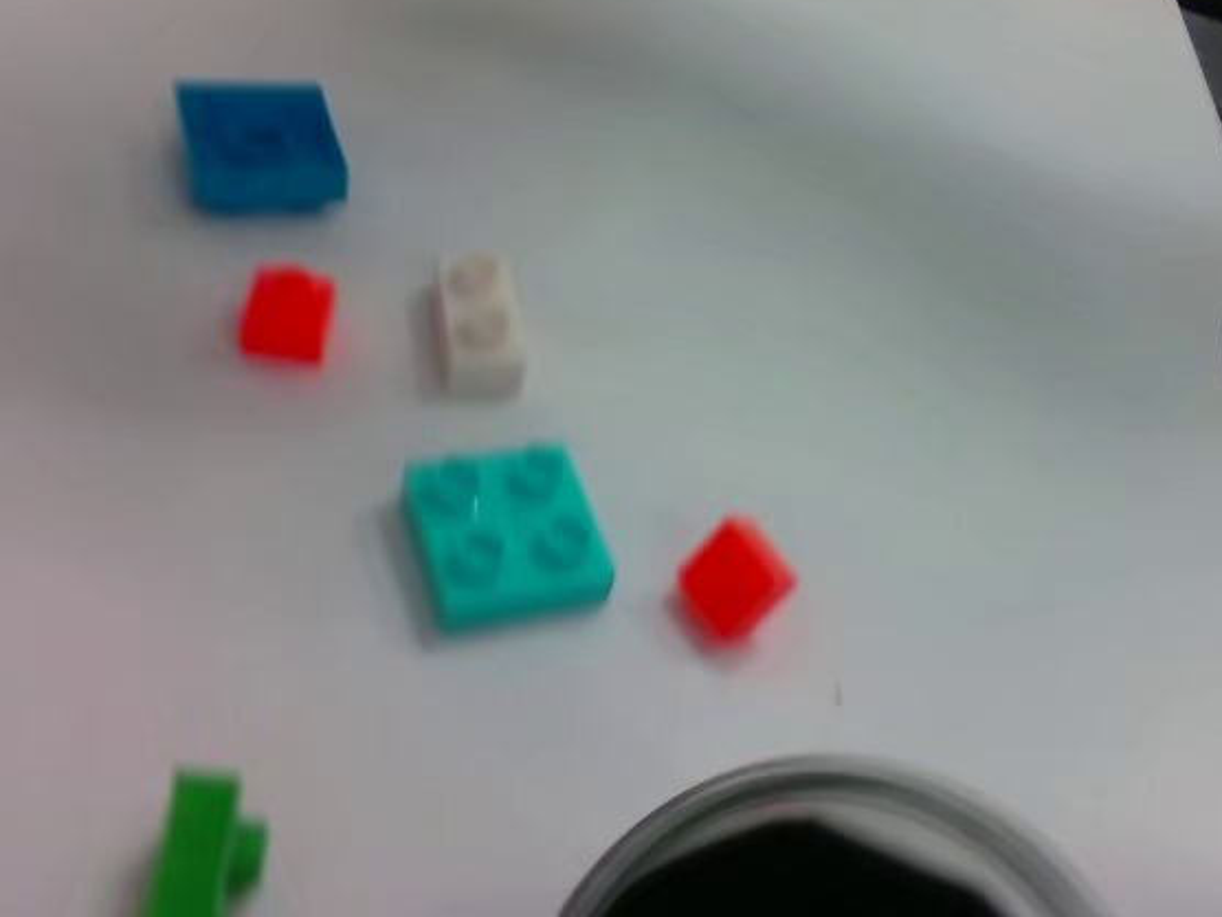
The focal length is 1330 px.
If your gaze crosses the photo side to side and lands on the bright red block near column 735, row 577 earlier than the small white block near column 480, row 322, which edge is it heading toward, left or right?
left
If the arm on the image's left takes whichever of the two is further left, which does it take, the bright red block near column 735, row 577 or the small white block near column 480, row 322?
the small white block
